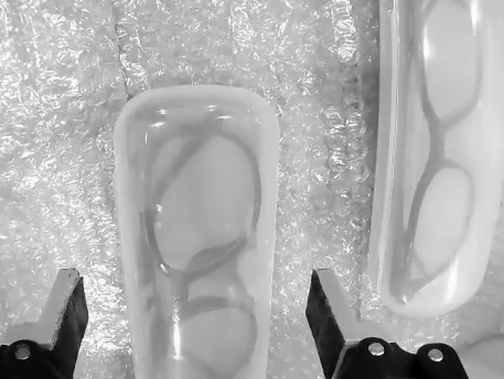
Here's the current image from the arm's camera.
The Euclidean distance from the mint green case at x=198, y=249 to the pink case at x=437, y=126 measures 11.1 cm.
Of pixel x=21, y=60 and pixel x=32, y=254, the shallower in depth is pixel x=21, y=60.
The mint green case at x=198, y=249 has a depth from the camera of 15.5 cm.
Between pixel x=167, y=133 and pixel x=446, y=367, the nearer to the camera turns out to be pixel x=446, y=367.
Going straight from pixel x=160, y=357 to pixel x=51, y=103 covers 12.2 cm.
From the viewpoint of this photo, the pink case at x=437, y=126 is 15.5 cm away.
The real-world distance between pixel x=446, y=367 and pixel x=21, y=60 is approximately 18.3 cm.
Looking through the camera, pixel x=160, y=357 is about 16.8 cm away.
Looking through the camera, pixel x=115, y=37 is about 14.4 cm away.
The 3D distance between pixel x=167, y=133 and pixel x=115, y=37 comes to 4.6 cm.
